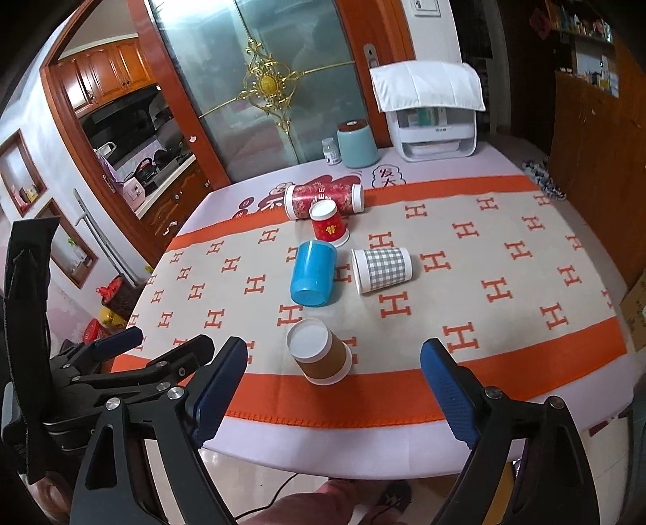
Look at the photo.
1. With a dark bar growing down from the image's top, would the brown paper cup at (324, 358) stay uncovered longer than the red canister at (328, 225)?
yes
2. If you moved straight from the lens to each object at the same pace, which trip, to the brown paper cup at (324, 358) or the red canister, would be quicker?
the brown paper cup
